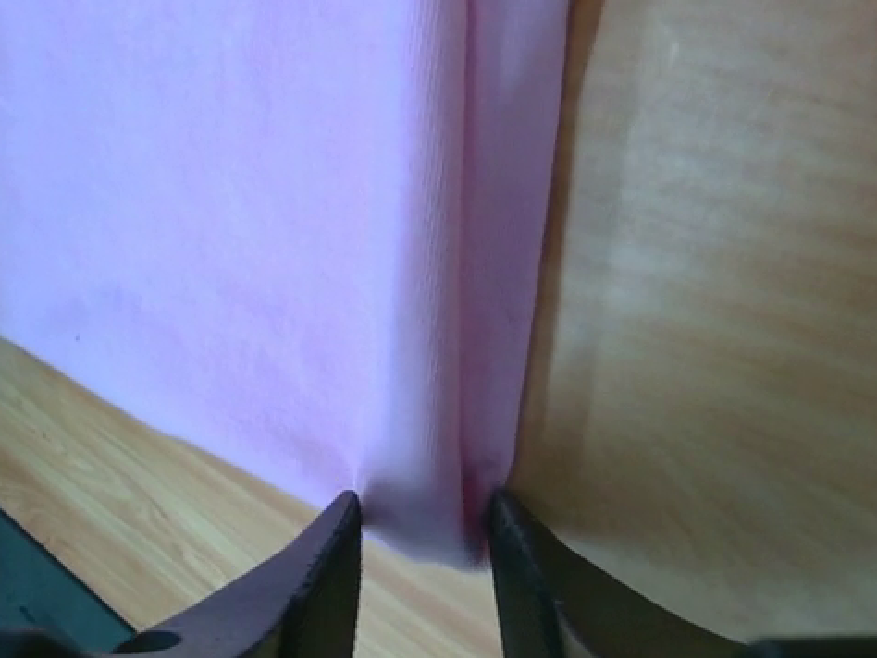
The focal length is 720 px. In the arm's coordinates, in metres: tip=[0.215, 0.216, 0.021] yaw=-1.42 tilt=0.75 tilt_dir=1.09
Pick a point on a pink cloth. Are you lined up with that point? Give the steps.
Pink cloth: pixel (243, 200)
Spot straight below the gripper: (428, 516)
Gap right in the image ~ -0.053 m
Gap up in the image ~ 0.059 m
Image right, in the arm's axes = (cos(yaw), sin(yaw)) = (cos(-1.42), sin(-1.42)) = (0.150, -0.989)
Image up, in the arm's axes = (-sin(yaw), cos(yaw)) = (0.989, 0.150)
Move = gap right * image right + gap up * image up = -0.053 * (0.150, -0.989) + 0.059 * (0.989, 0.150) = (0.050, 0.061) m
Goal = tip + move = (0.215, 0.216) + (0.050, 0.061) = (0.265, 0.277) m
Length of the move = sqrt(0.050**2 + 0.061**2) = 0.079 m
Lined up (within 0.02 m)? 0.079 >= 0.02, so no
